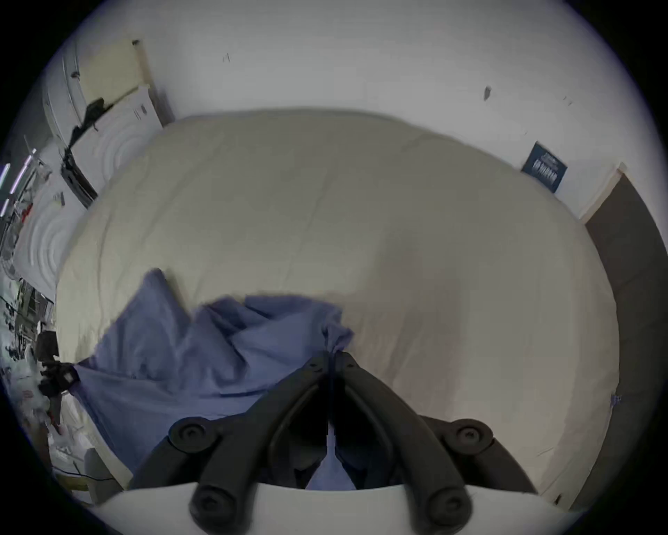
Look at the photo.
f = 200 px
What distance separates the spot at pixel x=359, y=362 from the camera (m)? 0.179
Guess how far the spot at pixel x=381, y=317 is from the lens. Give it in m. 0.200
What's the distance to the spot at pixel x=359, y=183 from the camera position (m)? 0.301
